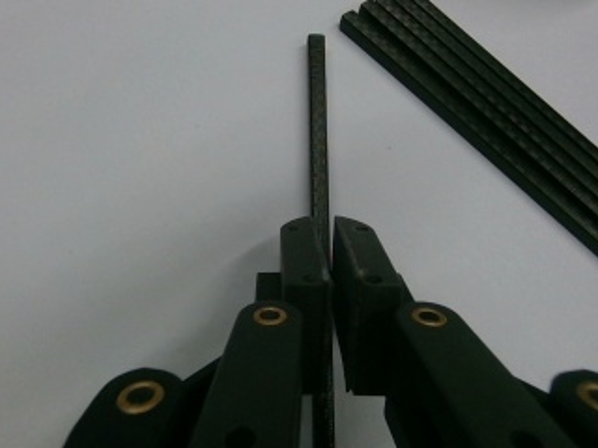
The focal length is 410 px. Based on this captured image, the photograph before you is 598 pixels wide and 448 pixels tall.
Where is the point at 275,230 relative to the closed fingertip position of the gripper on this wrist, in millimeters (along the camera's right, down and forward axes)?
(-13, -6, 6)

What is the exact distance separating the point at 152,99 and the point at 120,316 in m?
0.072

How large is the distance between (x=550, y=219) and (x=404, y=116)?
0.057 m

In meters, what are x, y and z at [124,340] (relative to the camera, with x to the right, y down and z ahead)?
(-0.046, 0.031, 0.105)

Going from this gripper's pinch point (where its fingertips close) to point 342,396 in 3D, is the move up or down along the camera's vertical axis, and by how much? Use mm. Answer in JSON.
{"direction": "down", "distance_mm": 29}

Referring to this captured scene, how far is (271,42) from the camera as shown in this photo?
14.9 centimetres

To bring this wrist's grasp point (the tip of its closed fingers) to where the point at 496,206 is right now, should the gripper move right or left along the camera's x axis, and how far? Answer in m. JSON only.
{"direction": "right", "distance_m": 0.056}

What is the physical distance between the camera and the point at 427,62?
0.476 feet

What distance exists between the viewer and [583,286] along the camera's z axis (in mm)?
122

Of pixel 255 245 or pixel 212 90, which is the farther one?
pixel 212 90

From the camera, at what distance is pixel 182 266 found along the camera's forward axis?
11.3cm

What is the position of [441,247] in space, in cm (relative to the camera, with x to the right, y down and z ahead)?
(4.3, 0.7, 12.3)

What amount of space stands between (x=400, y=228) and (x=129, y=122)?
93 mm

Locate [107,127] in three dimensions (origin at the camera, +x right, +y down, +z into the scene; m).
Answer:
(-0.062, -0.031, 0.129)

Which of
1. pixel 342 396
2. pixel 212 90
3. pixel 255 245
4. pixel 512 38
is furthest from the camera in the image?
pixel 512 38

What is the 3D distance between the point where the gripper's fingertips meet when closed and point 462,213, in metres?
0.048

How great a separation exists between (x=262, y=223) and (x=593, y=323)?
10.0cm

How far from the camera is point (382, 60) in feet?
0.482

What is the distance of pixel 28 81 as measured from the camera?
13.3 cm

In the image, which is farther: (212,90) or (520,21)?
(520,21)

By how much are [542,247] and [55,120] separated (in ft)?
0.522

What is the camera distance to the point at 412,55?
0.148 meters

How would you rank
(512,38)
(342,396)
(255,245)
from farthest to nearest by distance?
1. (512,38)
2. (255,245)
3. (342,396)

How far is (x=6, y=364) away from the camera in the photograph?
0.328ft

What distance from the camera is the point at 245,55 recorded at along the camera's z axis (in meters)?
0.145

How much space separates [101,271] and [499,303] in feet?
0.371

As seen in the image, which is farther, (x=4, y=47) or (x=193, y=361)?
(x=4, y=47)
